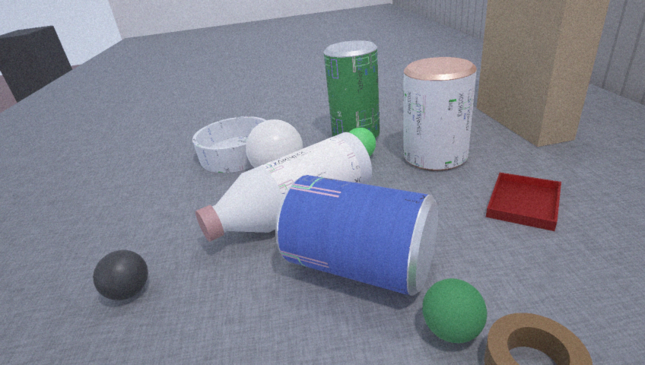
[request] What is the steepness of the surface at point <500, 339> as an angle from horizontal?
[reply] 0 degrees.
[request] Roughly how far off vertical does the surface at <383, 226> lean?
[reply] 51 degrees.
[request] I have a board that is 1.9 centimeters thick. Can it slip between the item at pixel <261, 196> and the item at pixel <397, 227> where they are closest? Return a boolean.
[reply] False
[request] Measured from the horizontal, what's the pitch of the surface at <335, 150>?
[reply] 27 degrees.
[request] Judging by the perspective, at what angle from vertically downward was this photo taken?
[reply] 59 degrees.
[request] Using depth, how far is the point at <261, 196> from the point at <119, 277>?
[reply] 12.6 centimeters.
